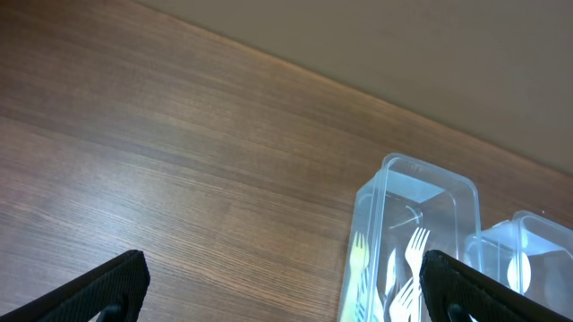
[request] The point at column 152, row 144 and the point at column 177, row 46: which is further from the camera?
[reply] The point at column 177, row 46
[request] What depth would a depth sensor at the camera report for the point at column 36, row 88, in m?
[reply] 0.404 meters
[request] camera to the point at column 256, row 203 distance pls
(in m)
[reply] 0.403 meters
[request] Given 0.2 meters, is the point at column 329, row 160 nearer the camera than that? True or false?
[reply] False
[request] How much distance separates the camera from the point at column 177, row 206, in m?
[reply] 0.378 meters
